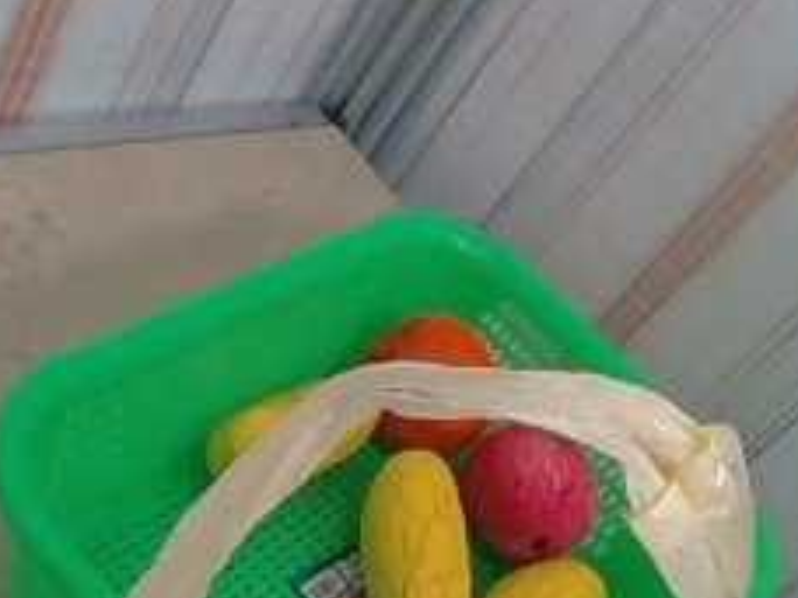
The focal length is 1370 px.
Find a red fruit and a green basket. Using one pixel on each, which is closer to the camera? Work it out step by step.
Red fruit: at (526, 480), depth ≈ 68.9 cm
Green basket: at (99, 435), depth ≈ 58.1 cm
Compare the depths: 58.1 < 68.9
Closer to the camera: green basket
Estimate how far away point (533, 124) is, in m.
0.908
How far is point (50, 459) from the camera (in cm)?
55.3
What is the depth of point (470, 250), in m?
0.733
